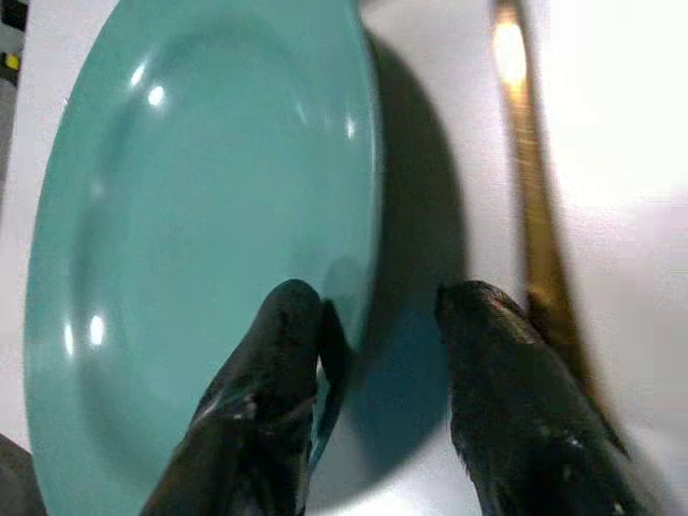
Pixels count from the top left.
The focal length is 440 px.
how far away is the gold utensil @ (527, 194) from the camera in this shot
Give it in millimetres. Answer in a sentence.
From where the picture was taken, the gold utensil @ (527, 194) is about 93 mm away.
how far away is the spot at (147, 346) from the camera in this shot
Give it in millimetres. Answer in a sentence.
From where the picture was taken, the spot at (147, 346) is about 182 mm away.
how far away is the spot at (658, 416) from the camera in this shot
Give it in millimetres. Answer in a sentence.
From where the picture was taken, the spot at (658, 416) is about 75 mm away.
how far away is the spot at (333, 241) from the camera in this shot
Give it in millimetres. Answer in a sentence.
From where the picture was taken, the spot at (333, 241) is about 105 mm away.
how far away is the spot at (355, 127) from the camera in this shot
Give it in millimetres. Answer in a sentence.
From where the picture was taken, the spot at (355, 127) is about 98 mm away.
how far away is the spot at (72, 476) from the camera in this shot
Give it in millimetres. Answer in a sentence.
From where the picture was taken, the spot at (72, 476) is about 175 mm away.
